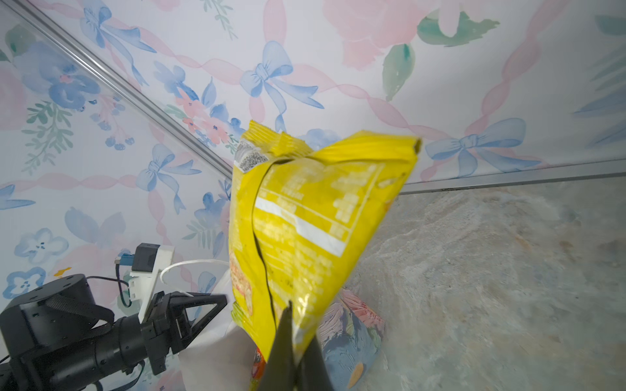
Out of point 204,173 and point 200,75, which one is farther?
point 204,173

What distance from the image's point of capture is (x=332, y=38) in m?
0.350

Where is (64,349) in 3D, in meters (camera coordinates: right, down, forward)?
(-0.279, 0.173, 0.263)

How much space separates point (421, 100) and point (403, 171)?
0.390 metres

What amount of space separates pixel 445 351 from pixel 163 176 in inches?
30.66

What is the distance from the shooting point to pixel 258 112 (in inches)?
21.30

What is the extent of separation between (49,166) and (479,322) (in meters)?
0.897

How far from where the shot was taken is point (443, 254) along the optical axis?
40.2 cm

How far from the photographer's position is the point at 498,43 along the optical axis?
282 mm

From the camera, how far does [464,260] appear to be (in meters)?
0.378

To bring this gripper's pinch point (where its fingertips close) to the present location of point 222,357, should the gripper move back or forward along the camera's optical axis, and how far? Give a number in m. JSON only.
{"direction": "forward", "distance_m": 0.255}

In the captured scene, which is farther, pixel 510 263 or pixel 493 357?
pixel 510 263

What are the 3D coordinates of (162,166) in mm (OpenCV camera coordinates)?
(-414, -84, 680)

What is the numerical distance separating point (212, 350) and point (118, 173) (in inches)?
20.60

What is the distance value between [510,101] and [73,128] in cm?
90.3

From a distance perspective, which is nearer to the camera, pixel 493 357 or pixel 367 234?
pixel 367 234

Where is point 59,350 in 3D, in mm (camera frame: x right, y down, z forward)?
(-282, 173, 261)

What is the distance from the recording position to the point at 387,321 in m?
0.404

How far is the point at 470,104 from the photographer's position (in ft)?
1.156

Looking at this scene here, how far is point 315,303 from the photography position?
6.8 cm

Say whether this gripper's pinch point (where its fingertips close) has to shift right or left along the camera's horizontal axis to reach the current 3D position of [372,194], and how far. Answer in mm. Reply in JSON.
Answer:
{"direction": "right", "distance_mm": 22}

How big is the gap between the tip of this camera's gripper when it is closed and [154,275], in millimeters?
284

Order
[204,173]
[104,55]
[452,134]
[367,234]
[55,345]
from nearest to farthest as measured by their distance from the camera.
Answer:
1. [367,234]
2. [55,345]
3. [452,134]
4. [104,55]
5. [204,173]

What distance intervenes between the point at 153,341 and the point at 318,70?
0.459 m

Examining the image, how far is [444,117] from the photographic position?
383 mm

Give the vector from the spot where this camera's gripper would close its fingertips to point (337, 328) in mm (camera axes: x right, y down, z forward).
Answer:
(53, 105, 180)

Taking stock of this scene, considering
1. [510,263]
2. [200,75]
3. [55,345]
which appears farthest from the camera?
[200,75]
